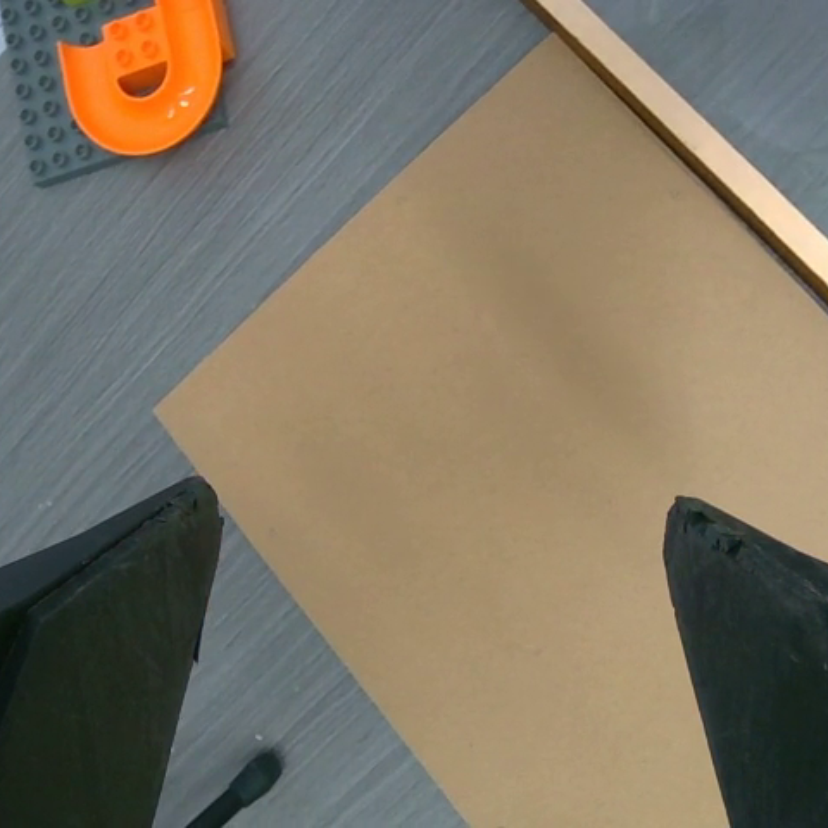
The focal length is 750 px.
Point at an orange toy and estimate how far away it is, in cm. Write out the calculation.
Location: (138, 78)
Edges: (73, 113), (231, 43)
Apparent size = √((231 - 73)² + (113 - 43)²) = 173 px
Real size ≈ 9.8 cm
Depth = focal length · real size / apparent size = 750 · 9.8 / 173 = 42.5 cm
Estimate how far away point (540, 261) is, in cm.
38.7
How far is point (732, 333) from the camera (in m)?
0.368
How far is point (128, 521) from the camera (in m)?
0.118
